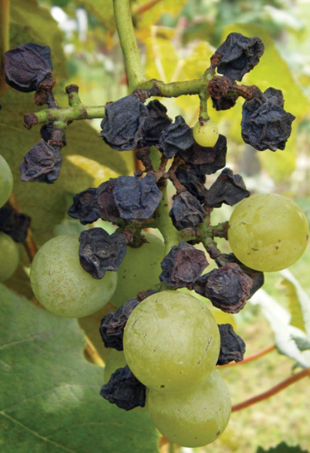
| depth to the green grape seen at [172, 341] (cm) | 12.9 |
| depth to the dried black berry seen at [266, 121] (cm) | 13.9 |
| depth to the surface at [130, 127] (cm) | 14.2 |
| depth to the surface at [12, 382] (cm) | 16.8 |
